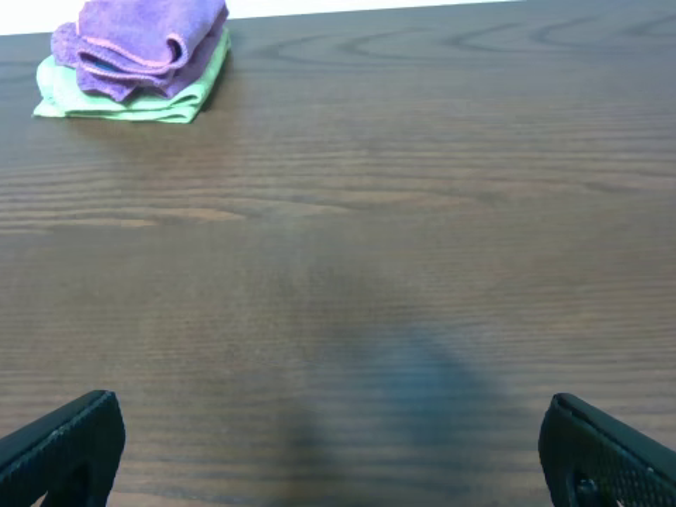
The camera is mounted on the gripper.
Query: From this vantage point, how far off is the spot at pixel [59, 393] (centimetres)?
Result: Looks like 23.1 centimetres.
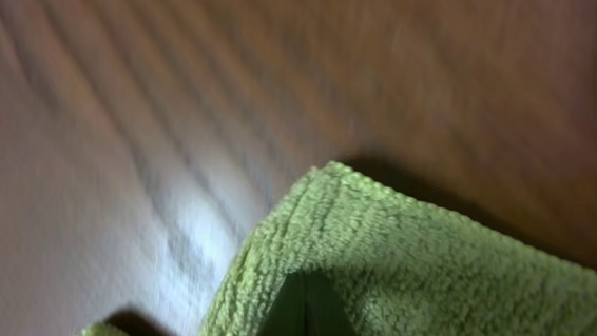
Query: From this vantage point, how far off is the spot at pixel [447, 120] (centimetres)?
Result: Looks like 8.9 centimetres.
